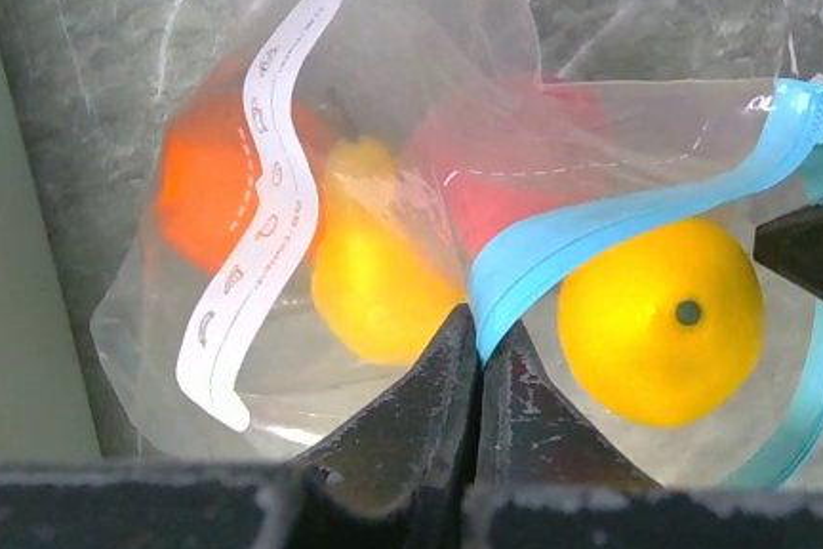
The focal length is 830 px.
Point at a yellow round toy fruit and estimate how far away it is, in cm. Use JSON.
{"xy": [660, 315], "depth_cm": 22.3}
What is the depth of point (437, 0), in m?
0.35
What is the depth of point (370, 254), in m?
0.31
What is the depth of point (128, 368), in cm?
38.2
